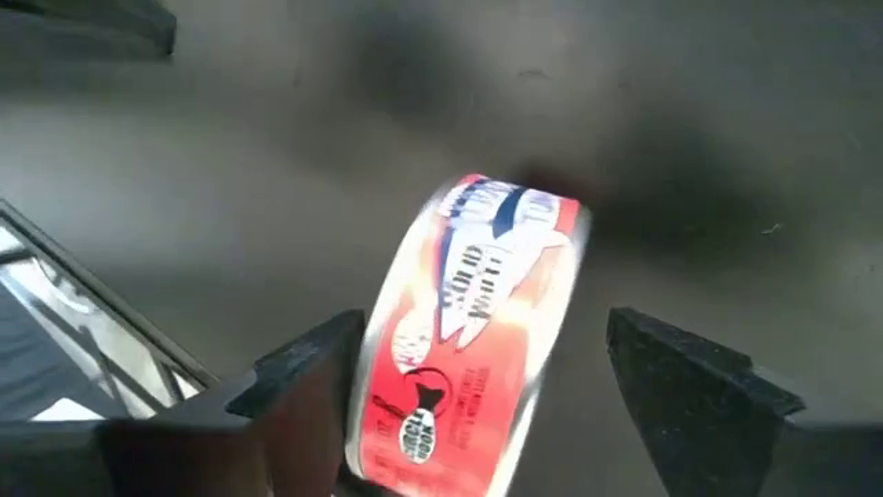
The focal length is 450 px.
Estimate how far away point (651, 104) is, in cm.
13.2
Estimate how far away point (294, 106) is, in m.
0.178
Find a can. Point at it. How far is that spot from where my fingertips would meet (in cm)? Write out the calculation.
Where the fingertips would meet: at (491, 325), depth ≈ 10.9 cm
Can: at (471, 308), depth ≈ 9.0 cm
Ahead = object depth - fingertip depth = 9.0 - 10.9 = -1.9 cm
Right of the fingertips ≈ -0.6 cm
Down from the fingertips ≈ -0.7 cm
Straight-line distance = √(ahead² + right² + down²) = √((-1.9)² + (-0.6)² + (-0.7)²) = 2.1 cm
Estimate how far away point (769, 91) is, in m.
0.120
